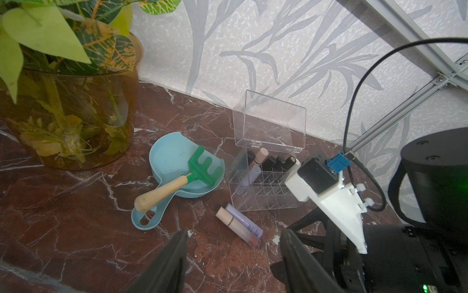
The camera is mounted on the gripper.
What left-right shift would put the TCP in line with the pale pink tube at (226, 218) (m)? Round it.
Should be 0.01 meters to the left.
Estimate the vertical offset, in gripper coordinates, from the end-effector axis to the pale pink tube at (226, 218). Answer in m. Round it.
Move 0.15 meters down.
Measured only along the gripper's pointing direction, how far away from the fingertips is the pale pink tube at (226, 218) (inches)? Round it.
Estimated 6 inches.
